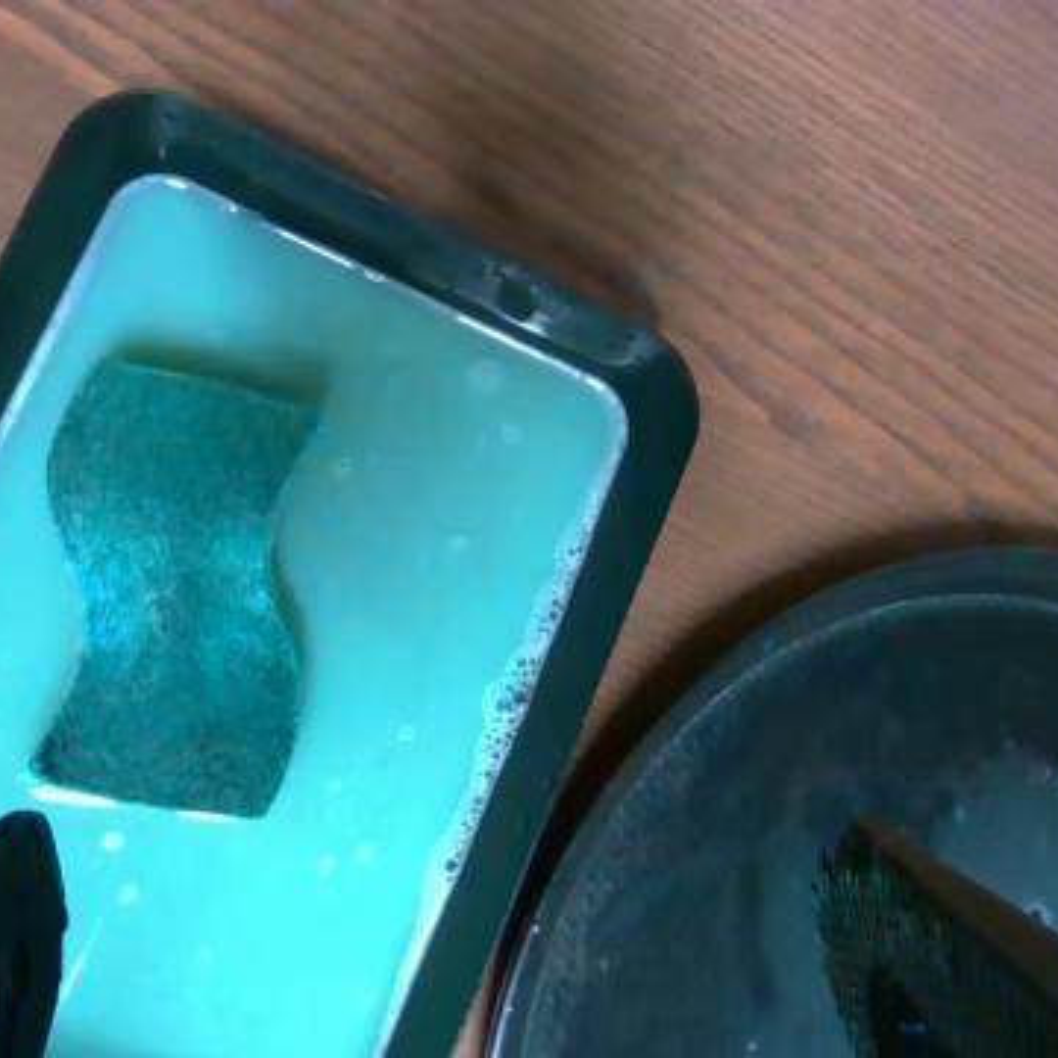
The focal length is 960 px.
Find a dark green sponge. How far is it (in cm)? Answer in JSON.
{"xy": [177, 445], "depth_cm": 25.6}
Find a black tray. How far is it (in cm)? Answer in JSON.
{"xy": [145, 133], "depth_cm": 26.2}
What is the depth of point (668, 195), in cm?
31.8
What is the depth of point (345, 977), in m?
0.28
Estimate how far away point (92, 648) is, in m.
0.25
